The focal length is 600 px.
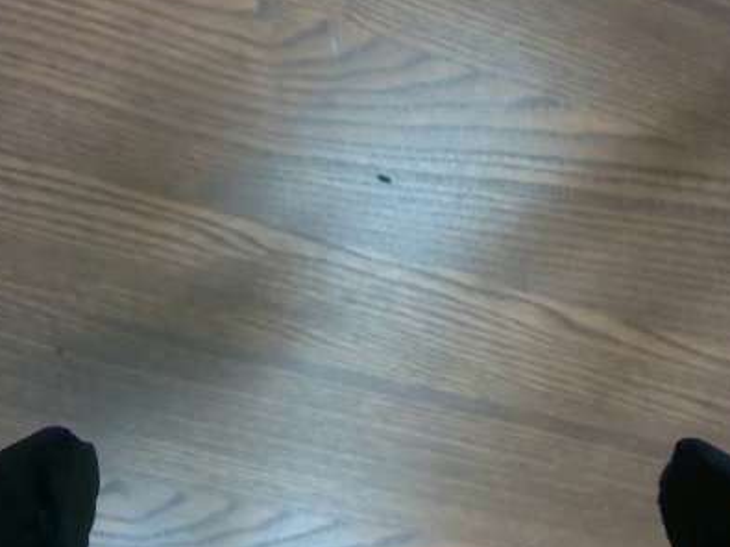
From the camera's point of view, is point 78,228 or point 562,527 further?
point 562,527

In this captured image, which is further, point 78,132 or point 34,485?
point 78,132

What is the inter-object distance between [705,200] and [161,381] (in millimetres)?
357

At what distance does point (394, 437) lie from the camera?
1.211 feet

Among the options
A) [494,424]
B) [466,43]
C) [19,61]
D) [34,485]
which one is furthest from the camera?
[494,424]

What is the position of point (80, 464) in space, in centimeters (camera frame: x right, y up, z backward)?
(-4.7, -3.2, -10.0)

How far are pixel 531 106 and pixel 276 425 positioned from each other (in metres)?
0.245

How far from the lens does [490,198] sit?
0.362m

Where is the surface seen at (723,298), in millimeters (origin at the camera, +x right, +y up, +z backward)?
(239, -17, -396)

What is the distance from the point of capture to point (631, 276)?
1.256ft

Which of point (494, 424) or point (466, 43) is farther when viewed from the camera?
point (494, 424)

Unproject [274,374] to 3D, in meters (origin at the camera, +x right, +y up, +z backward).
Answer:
(-0.053, -0.058, -0.353)

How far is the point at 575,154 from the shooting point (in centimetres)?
36.8

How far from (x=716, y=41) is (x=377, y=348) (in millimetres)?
292

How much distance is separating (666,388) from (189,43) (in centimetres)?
36.6

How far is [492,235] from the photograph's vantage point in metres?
0.365

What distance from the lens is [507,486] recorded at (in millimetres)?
385

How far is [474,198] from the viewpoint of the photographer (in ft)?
1.183

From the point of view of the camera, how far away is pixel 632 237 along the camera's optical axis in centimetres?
38.0

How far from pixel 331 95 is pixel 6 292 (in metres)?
0.208

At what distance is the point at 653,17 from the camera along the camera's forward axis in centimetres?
36.6

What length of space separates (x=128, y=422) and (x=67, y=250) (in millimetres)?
102

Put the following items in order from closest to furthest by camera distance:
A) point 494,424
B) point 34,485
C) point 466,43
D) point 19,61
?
point 34,485 → point 19,61 → point 466,43 → point 494,424
